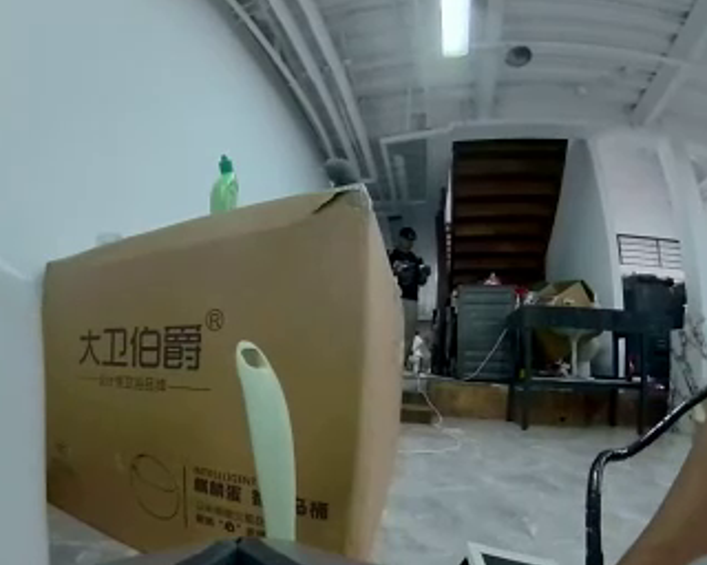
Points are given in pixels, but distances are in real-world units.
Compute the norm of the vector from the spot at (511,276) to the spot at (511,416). 2.407 m
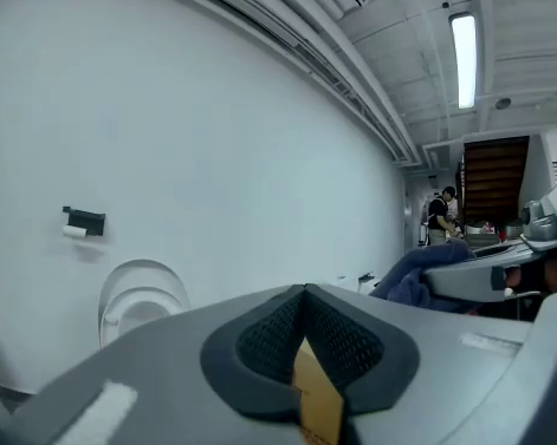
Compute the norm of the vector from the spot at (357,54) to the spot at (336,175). 1.087 m
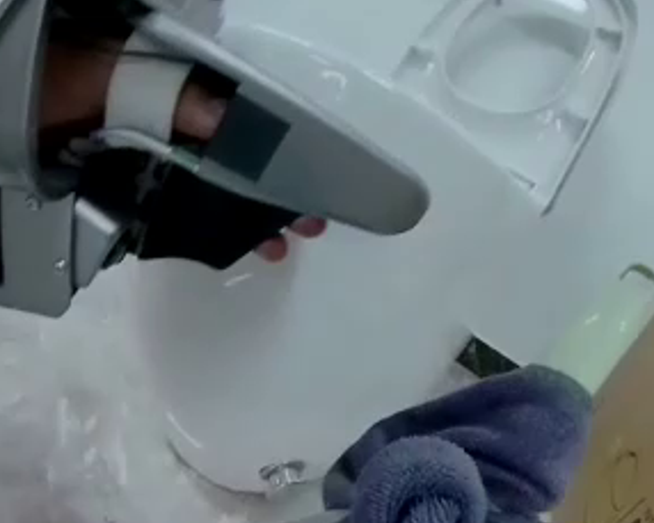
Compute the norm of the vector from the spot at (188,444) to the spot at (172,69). 0.386 m
